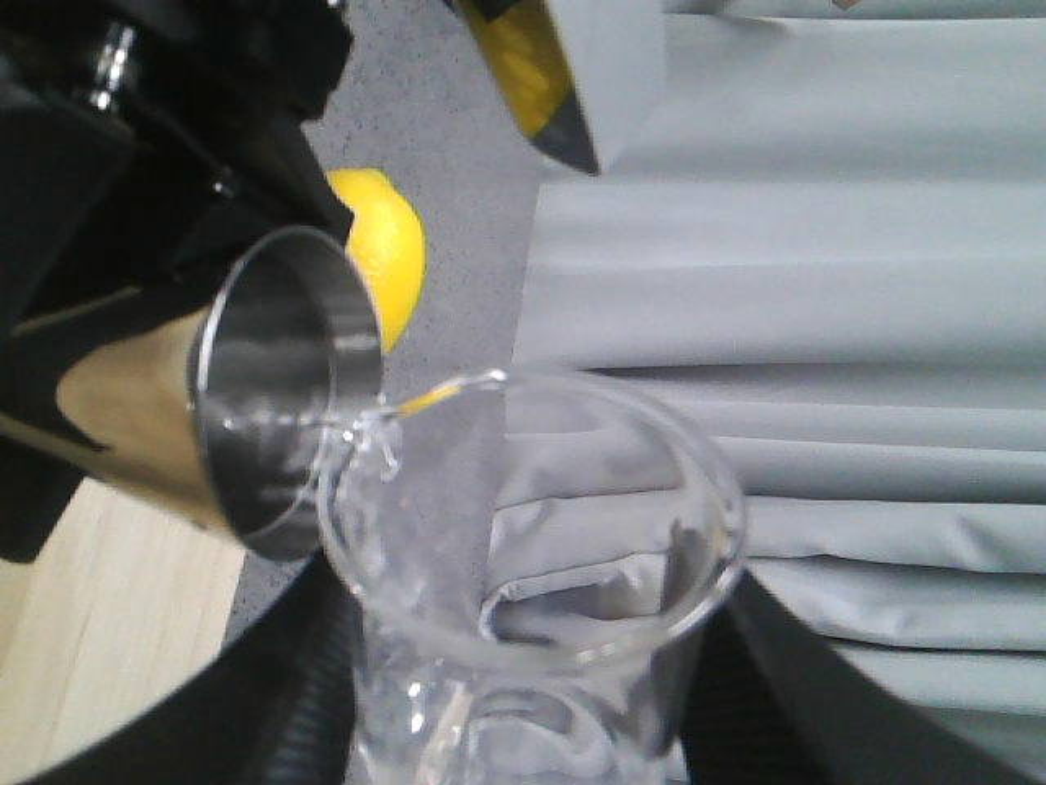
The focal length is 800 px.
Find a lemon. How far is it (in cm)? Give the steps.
Location: (386, 236)
Edges: (360, 169), (411, 314)
Apparent size = sqrt((411 - 360)^2 + (314 - 169)^2) = 154 px
True size ≈ 5.9 cm
Distance = focal length * true size / apparent size = 800 * 5.9 / 154 = 30.6 cm
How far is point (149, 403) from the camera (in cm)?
10.2
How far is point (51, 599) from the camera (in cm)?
24.0
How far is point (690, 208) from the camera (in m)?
0.724
